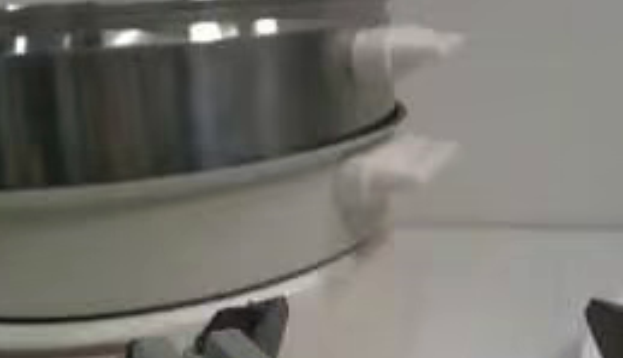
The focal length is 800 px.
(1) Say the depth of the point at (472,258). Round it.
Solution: 26 inches.
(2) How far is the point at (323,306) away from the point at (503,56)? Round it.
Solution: 14 inches.
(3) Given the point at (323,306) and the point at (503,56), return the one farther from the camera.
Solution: The point at (503,56).
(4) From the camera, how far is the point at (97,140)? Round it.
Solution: 13 inches.
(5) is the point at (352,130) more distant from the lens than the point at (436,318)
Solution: No.
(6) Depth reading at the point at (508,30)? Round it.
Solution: 26 inches.
